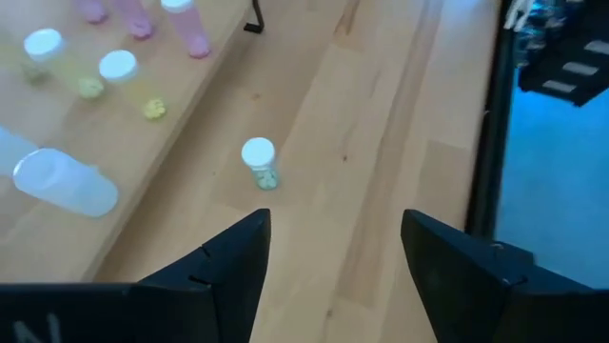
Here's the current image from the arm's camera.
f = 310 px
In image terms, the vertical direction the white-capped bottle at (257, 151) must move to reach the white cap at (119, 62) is up.
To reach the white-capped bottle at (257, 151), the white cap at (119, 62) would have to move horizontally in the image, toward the right.
